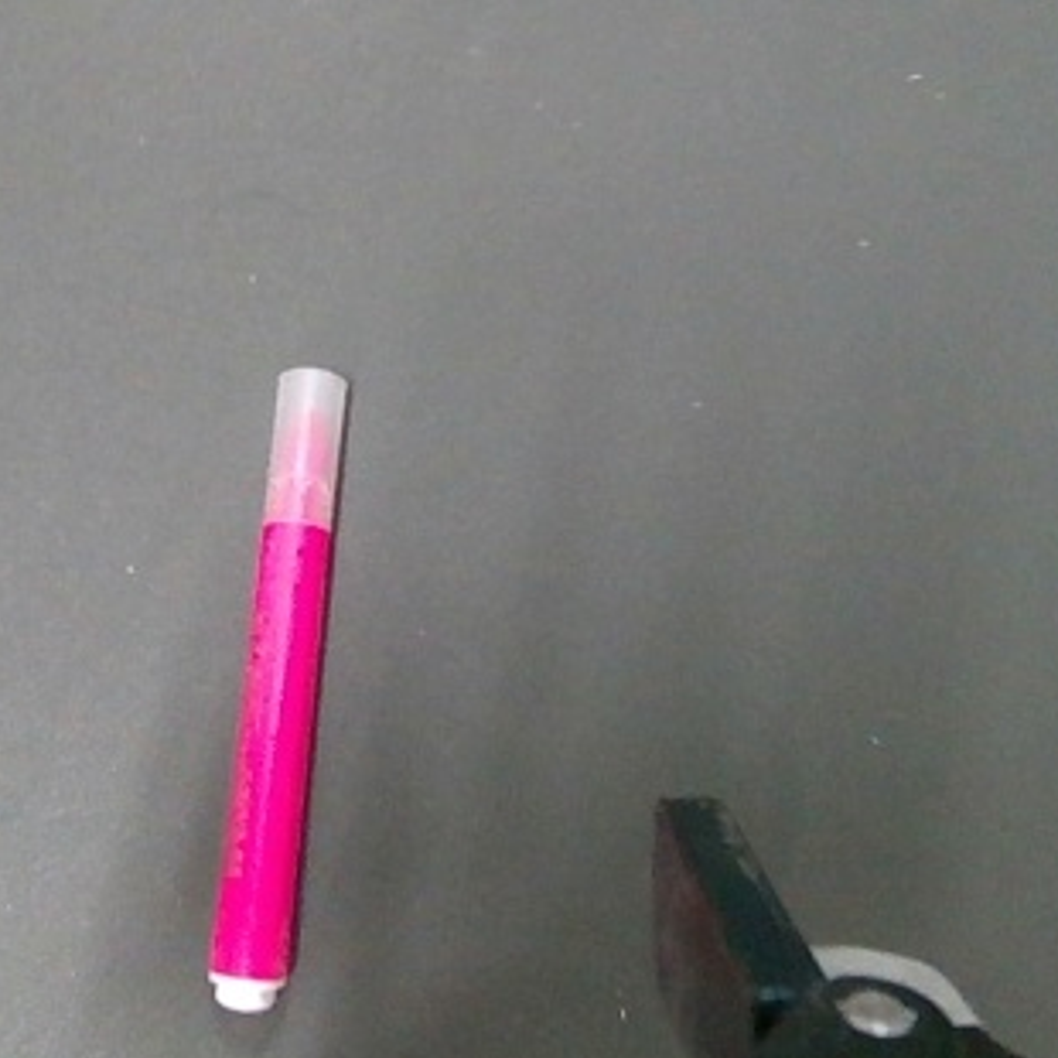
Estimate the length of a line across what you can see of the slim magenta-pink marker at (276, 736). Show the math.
Real span ≈ 13.7 cm
Edges: (244, 1012), (320, 368)
Span in pixels = √((320 − 244)² + (1012 − 368)²) = 648 px
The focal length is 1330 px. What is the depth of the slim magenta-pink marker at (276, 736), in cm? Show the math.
Distance from the camera = focal length × real span ÷ span in pixels = 1330 × 13.7 ÷ 648 = 28.1 cm
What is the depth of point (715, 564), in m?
0.298
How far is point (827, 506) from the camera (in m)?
0.302
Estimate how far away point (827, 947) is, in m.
0.275
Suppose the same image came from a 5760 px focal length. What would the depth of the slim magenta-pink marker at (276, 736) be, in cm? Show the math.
Distance from the camera = focal length × real span ÷ span in pixels = 5760 × 13.7 ÷ 648 = 121.8 cm
